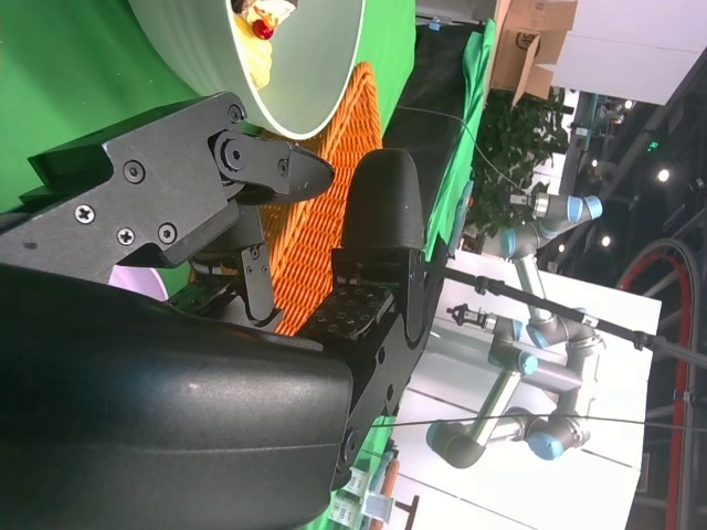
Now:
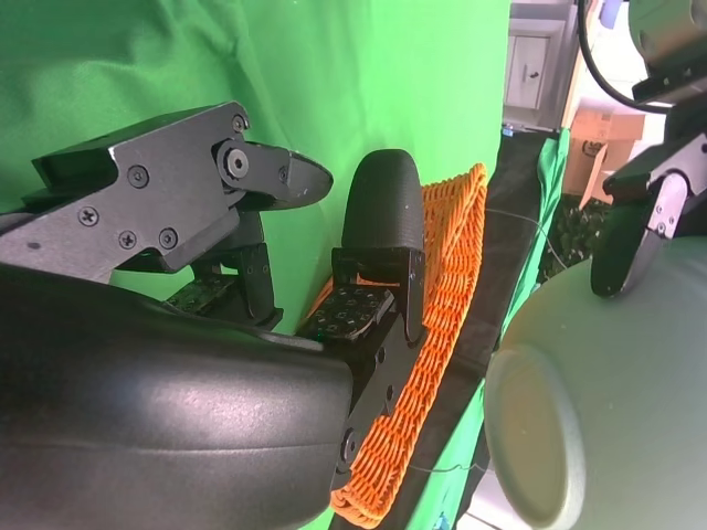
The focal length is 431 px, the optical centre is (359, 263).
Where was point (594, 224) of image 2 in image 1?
[532, 120]
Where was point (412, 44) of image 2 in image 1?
out of view
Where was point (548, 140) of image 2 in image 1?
[473, 34]
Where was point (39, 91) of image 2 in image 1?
out of view
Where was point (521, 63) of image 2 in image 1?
out of view
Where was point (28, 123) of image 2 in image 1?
out of view
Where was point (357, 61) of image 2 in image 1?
out of view
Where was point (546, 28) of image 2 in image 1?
out of view
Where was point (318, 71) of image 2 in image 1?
out of view
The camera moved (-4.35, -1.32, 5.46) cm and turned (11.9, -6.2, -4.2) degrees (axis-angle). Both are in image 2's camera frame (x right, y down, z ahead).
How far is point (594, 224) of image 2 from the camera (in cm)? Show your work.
In image 1: (532, 120)
Lens distortion: small
Corrected for the turn = (532, 120) rotated by (-11.9, 6.2, 4.2) degrees = (587, 224)
Shift in x = 587 − 594 = -7 px, too small to triangulate
Depth ≈ 424.1 cm
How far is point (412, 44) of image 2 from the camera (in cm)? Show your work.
In image 1: out of view, so can't triangulate
Depth ≈ 38.2 cm
